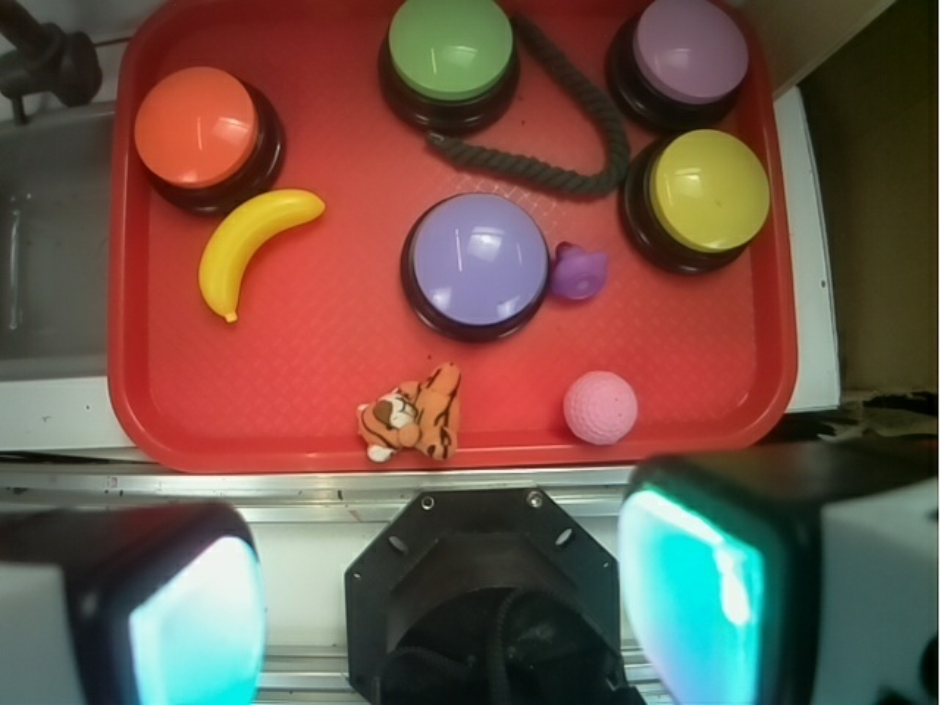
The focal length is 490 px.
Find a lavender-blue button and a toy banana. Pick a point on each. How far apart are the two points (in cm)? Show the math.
Lavender-blue button: pixel (478, 262), depth ≈ 26.7 cm
Toy banana: pixel (251, 246), depth ≈ 28.7 cm
Gap in the image plane ≈ 13.5 cm
Depth gap = 28.7 - 26.7 = 2.0 cm
Total distance = sqrt(gap in the image plane^2 + depth gap^2) = sqrt(13.5^2 + 2.0^2) = 13.6 cm
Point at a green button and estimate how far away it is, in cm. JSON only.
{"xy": [450, 49], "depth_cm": 27.4}
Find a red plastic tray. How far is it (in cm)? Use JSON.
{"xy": [293, 428], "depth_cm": 29.9}
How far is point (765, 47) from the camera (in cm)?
28.3
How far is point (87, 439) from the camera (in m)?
0.30
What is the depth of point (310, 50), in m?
0.30
